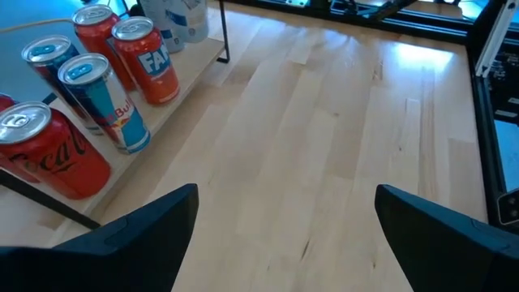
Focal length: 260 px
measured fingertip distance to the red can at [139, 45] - 13in
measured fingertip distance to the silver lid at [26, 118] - 11in
